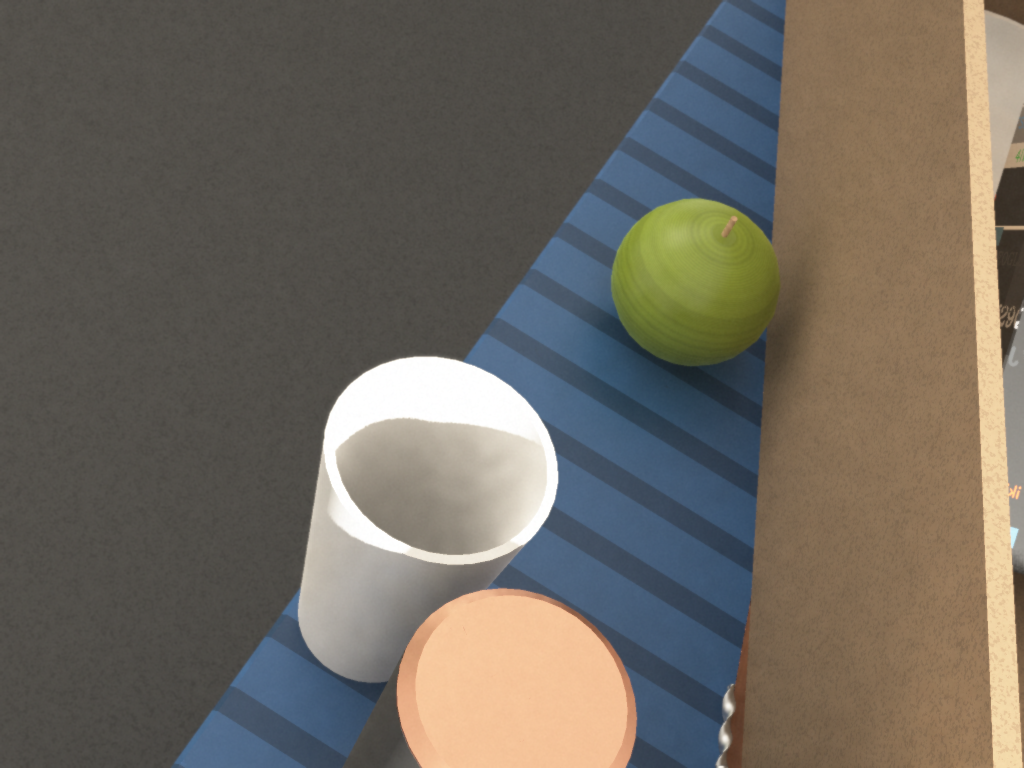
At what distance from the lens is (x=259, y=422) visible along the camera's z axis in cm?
162.4

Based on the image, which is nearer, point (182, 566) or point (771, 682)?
point (771, 682)

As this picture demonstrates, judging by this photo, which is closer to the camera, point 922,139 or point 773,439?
point 922,139

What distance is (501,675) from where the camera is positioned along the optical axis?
0.426 metres

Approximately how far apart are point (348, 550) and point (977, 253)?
21.1cm

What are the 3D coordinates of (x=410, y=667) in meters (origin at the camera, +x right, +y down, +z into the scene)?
(-0.026, 0.074, 0.422)

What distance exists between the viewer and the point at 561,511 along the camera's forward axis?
60.6 centimetres

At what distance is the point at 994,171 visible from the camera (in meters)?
0.770

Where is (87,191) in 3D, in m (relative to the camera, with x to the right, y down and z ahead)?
(-0.452, -0.205, 1.722)

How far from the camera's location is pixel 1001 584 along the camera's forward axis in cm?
42.6

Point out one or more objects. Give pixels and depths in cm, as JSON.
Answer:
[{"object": "cup", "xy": [424, 490], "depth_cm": 53.8}]

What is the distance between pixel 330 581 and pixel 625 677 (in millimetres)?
106

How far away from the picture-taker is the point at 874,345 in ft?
1.818

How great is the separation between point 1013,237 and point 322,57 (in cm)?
142.2

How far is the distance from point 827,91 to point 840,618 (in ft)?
0.884

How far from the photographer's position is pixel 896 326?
0.539 metres

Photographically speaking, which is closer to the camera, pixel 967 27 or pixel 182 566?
pixel 967 27

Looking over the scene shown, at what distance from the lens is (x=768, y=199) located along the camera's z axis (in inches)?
28.66
